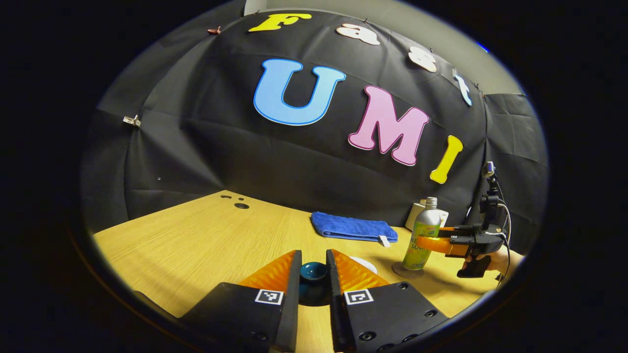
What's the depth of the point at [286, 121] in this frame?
552 millimeters or so.

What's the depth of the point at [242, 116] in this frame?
517 millimeters or so.

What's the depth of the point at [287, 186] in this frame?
642 millimeters or so.

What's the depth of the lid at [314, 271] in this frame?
109 millimeters or so.

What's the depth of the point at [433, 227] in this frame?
235 millimeters or so.

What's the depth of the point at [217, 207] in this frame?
417 millimeters or so.

